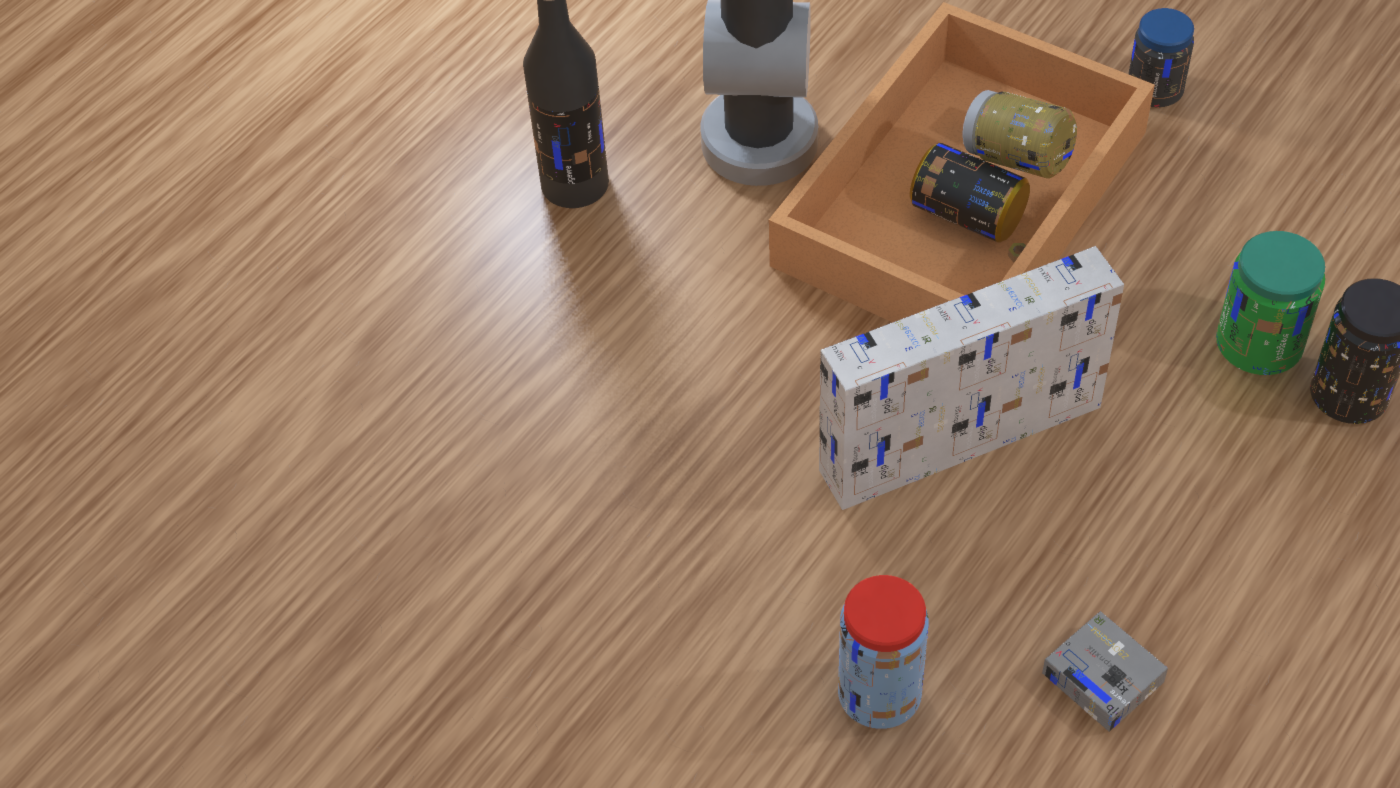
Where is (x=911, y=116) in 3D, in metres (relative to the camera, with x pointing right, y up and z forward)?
(0.239, 0.313, 2.360)

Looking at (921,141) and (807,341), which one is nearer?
(807,341)

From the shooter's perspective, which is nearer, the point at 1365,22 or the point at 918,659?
the point at 918,659

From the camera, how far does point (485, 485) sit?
2.084 m

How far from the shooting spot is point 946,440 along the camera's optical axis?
203.2 cm

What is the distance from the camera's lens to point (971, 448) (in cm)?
206.4

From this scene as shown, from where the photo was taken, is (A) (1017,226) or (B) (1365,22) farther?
(B) (1365,22)

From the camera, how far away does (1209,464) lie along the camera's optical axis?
206.5cm

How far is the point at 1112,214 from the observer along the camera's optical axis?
2.265 m

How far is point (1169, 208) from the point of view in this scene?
7.437 ft

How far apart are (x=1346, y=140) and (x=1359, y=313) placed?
0.396m

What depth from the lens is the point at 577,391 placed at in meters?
2.150

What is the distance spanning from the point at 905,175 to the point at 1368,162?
1.665 ft

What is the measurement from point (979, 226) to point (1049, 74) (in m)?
0.237

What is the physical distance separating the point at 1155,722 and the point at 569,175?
850mm

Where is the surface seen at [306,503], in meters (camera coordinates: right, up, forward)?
(-0.391, -0.109, 2.079)

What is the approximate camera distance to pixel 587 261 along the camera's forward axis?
7.395ft
